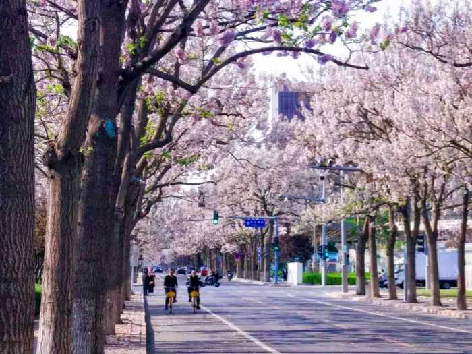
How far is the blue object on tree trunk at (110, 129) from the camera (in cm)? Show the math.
Endpoints: (107, 119), (113, 138)
Physical span ≈ 27.0 cm
Span in pixels = √((113 - 107)² + (138 - 119)²) = 20 px
Focal length ≈ 890 px
Depth = focal length × physical span / span in pixels = 890 × 27.0 / 20 = 1201.5 cm
